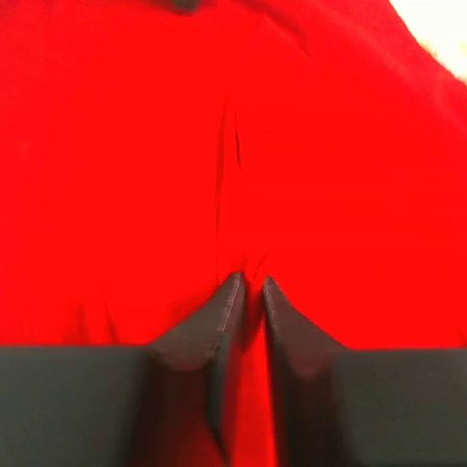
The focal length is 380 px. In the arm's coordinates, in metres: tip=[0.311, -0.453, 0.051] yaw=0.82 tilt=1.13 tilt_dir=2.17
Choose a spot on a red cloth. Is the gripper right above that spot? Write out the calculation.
Red cloth: at (147, 151)
Spot straight below the gripper: (227, 287)
Error right in the picture ≈ -0.039 m
Error up in the picture ≈ 0.057 m
Picture right, in the arm's axes = (cos(yaw), sin(yaw)) = (cos(0.82), sin(0.82)) = (0.682, 0.731)
Picture up, in the arm's axes = (-sin(yaw), cos(yaw)) = (-0.731, 0.682)
Move = error right · picture right + error up · picture up = -0.039 · (0.682, 0.731) + 0.057 · (-0.731, 0.682) = (-0.068, 0.010) m
New position = tip + move = (0.311, -0.453) + (-0.068, 0.010) = (0.243, -0.443) m
Length of the move = √((-0.068)² + 0.010²) = 0.069 m
Lined up (within 0.02 m)? 0.069 ≥ 0.02, so no
